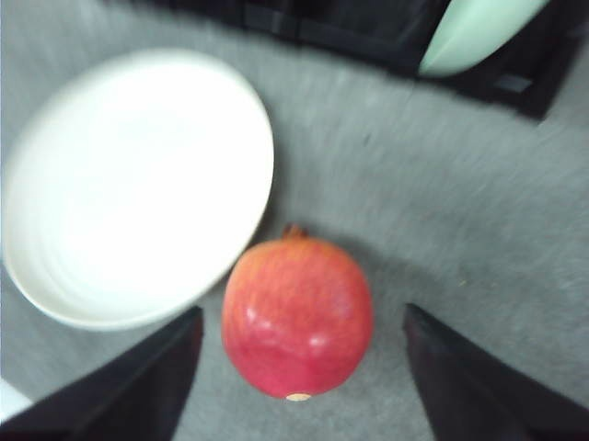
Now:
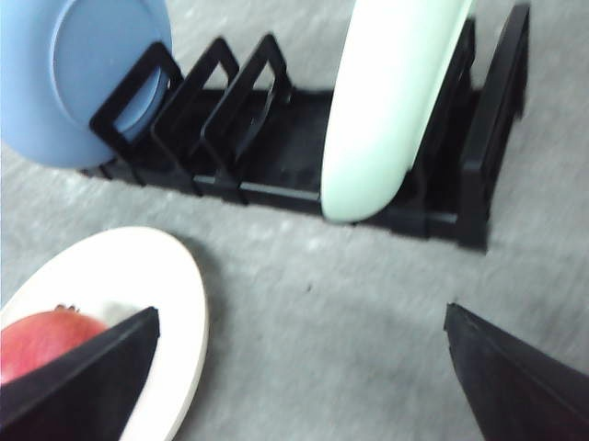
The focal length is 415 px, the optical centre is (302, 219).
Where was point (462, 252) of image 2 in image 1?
[520, 119]
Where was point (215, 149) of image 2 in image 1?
out of view
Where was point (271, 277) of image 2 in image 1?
[327, 125]
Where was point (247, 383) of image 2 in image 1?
[305, 215]
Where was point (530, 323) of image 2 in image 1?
[570, 184]
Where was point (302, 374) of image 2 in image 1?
[359, 211]
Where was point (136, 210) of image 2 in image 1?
[171, 41]
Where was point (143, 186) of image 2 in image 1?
[175, 15]
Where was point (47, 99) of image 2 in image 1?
out of view
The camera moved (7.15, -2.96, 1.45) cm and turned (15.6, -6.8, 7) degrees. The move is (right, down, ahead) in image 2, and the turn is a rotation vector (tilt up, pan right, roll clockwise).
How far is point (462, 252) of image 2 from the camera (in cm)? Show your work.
Same point in image 1: (520, 119)
Lens distortion: small
With the camera's turn undone = (520, 119) rotated by (-15.6, 6.8, -7) degrees = (570, 201)
Parallax in x = 570 - 462 = 108 px
Pixels from centre = 570 - 302 = 268 px
Depth = (focal length * move right - pixels from centre * move ahead) / parallax = (415 * 7.15 - 268 * 1.45) / 108 = (2967.25 - 388.6) / 108 = 2578.65 / 108 = 23.9 cm
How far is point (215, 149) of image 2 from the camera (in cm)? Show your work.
Same point in image 1: out of view, so can't triangulate
Estimated depth: about 28.1 cm
